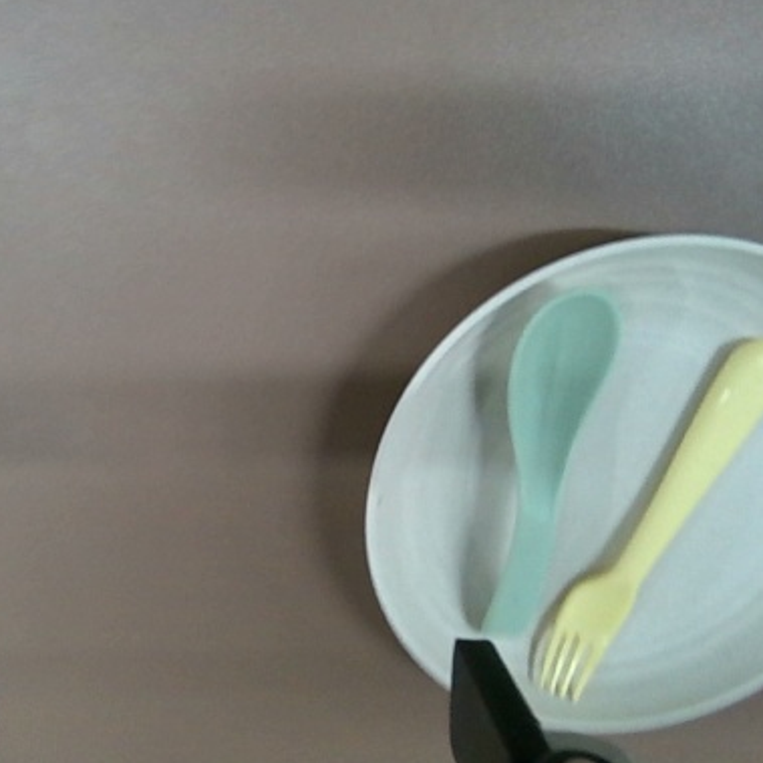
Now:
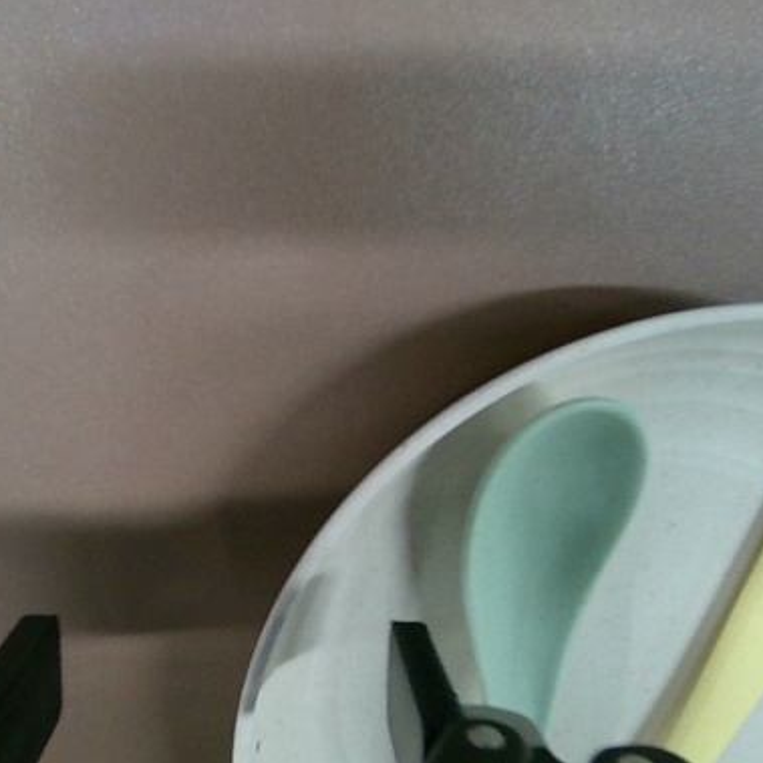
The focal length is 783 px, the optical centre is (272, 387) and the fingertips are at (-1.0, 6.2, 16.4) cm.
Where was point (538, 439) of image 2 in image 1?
[550, 314]
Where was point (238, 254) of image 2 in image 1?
[366, 209]
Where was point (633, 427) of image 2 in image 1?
[612, 311]
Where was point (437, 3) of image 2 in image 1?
[506, 58]
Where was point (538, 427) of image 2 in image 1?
[549, 310]
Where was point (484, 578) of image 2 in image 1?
[519, 403]
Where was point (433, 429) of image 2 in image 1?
[483, 309]
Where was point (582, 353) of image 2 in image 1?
[580, 261]
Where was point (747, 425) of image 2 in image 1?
[691, 318]
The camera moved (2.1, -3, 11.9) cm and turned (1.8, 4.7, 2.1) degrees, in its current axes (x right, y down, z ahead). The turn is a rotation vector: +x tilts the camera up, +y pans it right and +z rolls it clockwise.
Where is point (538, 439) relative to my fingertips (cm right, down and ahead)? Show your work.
Same point in image 1: (550, 314)
Lens distortion: small
With the camera's turn undone = (550, 314) rotated by (-1.8, -4.7, -2.1) degrees = (477, 332)
Parallax in y = 332 - 439 = -107 px
Pixels from centre = 332 - 387 = -55 px
Depth = (focal length * move down - pixels from centre * move ahead) / parallax = (783 * (-3) - (-55) * 11.9) / (-107) = (-2349 - (-654.5)) / (-107) = -1694.5 / (-107) = 15.8 cm
Right of the camera = (x - centre x) * depth / focal length = (538 - 272) * 15.8 / 783 = 5.4 cm
Down from the camera = (y - centre y) * depth / focal length = (439 - 387) * 15.8 / 783 = 1.0 cm
Offset = (right, down, depth) - fingertips = (5.4, 1.0, 15.8) - (-1.0, 6.2, 16.4) = (6.4, -5.2, -0.6) cm
If I closed now, would that point be between the fingertips? no
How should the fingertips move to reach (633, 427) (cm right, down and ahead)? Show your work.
Same point in image 1: (612, 311)
Lens distortion: small
With the camera's turn undone = (612, 311) rotated by (-1.8, -4.7, -2.1) degrees = (535, 327)
Parallax in y = 327 - 427 = -100 px
Pixels from centre = 327 - 387 = -60 px
Depth = (focal length * move down - pixels from centre * move ahead) / parallax = (783 * (-3) - (-60) * 11.9) / (-100) = (-2349 - (-714)) / (-100) = -1635 / (-100) = 16.4 cm
Right of the camera = (x - centre x) * depth / focal length = (633 - 272) * 16.4 / 783 = 7.6 cm
Down from the camera = (y - centre y) * depth / focal length = (427 - 387) * 16.4 / 783 = 0.8 cm
Offset = (right, down, depth) - fingertips = (7.6, 0.8, 16.4) - (-1.0, 6.2, 16.4) = (8.6, -5.4, 0.0) cm
If I closed now, would that point be between the fingertips? no
